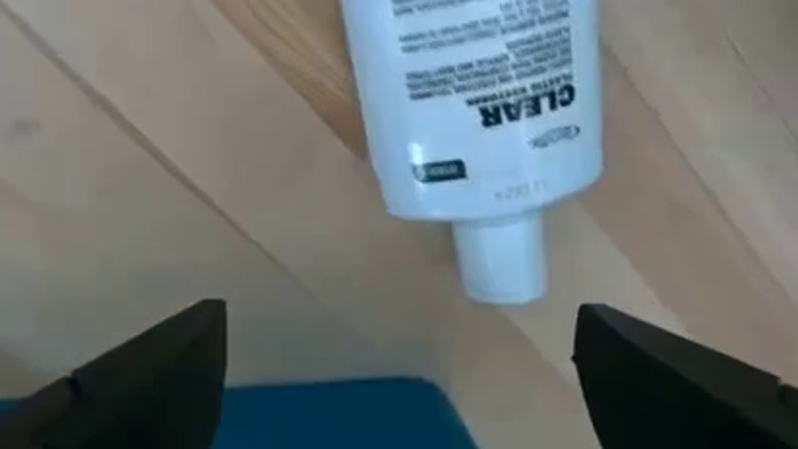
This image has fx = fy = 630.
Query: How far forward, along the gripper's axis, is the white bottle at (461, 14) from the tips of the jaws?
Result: Still 70 millimeters.
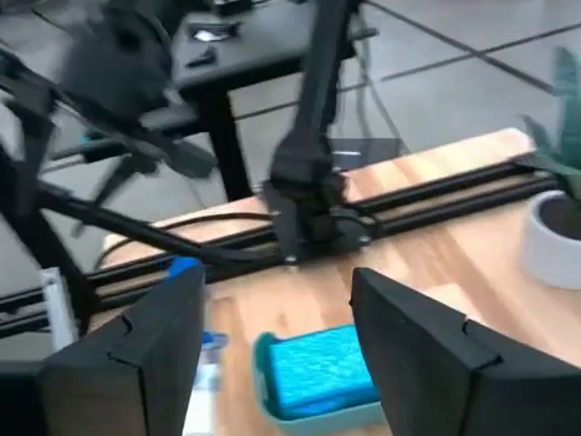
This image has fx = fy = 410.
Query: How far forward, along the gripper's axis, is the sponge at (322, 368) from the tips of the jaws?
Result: Still 217 millimeters.
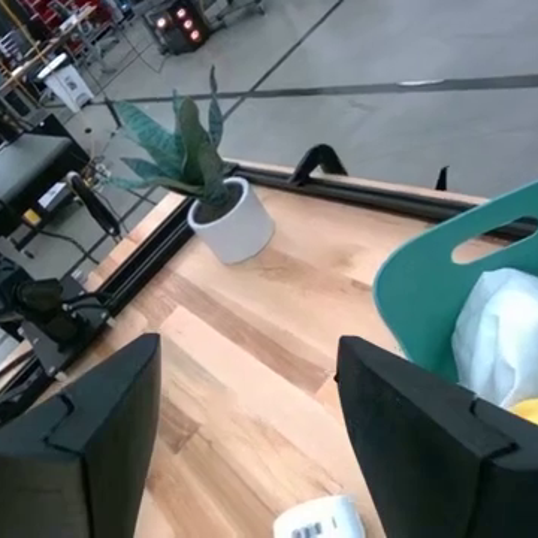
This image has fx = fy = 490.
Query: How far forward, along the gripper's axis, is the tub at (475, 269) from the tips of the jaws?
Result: Still 248 millimeters.
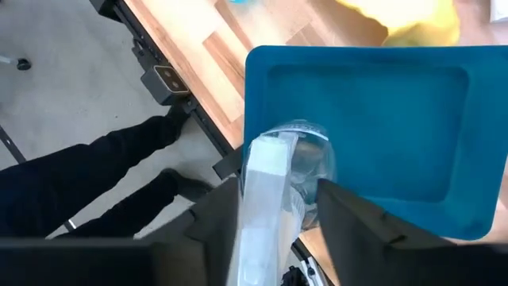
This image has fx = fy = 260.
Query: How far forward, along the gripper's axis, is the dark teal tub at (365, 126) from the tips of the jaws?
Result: Still 216 millimeters.
